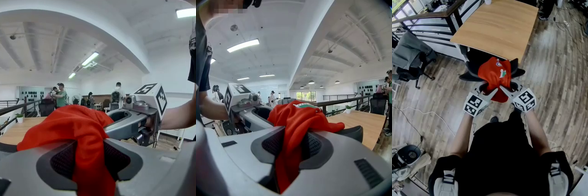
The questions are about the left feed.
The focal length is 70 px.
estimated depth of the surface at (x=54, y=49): 9.3 feet
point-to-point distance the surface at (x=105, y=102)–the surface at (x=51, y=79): 15.9 feet
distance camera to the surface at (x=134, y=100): 0.6 feet
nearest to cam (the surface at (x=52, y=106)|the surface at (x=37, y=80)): the surface at (x=52, y=106)
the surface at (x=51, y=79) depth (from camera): 17.0 feet
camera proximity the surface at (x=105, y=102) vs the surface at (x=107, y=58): the surface at (x=107, y=58)
